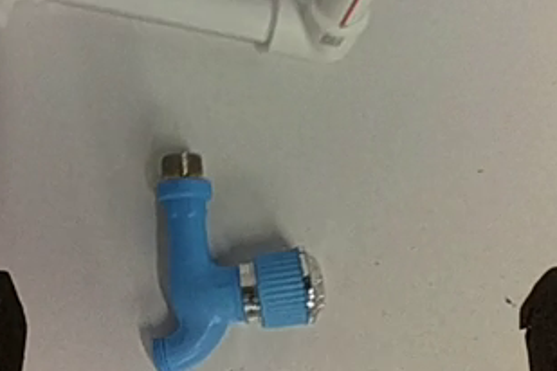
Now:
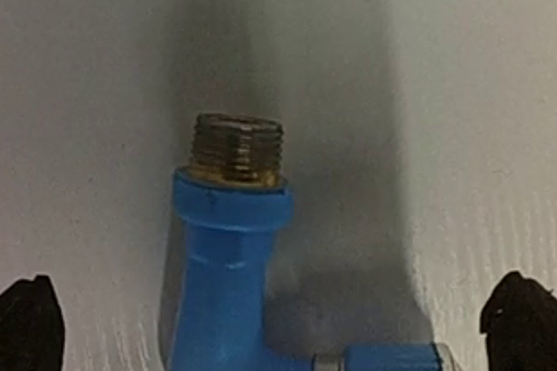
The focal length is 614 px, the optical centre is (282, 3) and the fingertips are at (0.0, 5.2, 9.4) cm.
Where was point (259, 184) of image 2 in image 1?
[195, 177]
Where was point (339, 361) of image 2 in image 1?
[250, 261]
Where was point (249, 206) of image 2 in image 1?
[192, 184]
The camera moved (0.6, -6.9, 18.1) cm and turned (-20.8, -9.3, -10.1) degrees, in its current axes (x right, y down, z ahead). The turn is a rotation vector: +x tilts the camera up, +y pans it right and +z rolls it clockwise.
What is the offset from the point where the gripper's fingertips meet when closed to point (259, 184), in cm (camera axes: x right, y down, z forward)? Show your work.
Same point in image 1: (195, 177)
Lens distortion: small
Without the rotation = (195, 177) rotated by (20.8, 9.3, 10.1) degrees = (288, -59)
Shift in y = -59 - 184 = -243 px
Pixels from centre = -59 - 3 = -62 px
Depth = (focal length × move down - pixels from centre × move ahead) / shift = (614 × (-6.9) - (-62) × 18.1) / (-243) = (-4236.6 - (-1122.2)) / (-243) = -3114.4 / (-243) = 12.8 cm
Right of the camera = (x - centre x) × depth / focal length = (259 - 282) × 12.8 / 614 = -0.5 cm
Down from the camera = (y - centre y) × depth / focal length = (184 - 3) × 12.8 / 614 = 3.8 cm
Offset = (right, down, depth) - fingertips = (-0.5, 3.8, 12.8) - (0.0, 5.2, 9.4) = (-0.5, -1.4, 3.4) cm
Between the fingers? no
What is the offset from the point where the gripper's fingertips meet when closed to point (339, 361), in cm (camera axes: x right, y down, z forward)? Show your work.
Same point in image 1: (250, 261)
Lens distortion: large, but it mostly cancels out here
Without the rotation = (250, 261) rotated by (20.8, 9.3, 10.1) degrees = (327, 25)
Shift in y = 25 - 361 = -336 px
Pixels from centre = 25 - 3 = 22 px
Depth = (focal length × move down - pixels from centre × move ahead) / shift = (614 × (-6.9) - 22 × 18.1) / (-336) = (-4236.6 - 398.2) / (-336) = -4634.8 / (-336) = 13.8 cm
Right of the camera ≈ 1.4 cm
Down from the camera ≈ 9.1 cm
Offset = (right, down, depth) - fingertips = (1.4, 9.1, 13.8) - (0.0, 5.2, 9.4) = (1.4, 3.9, 4.4) cm
Between the fingers? no
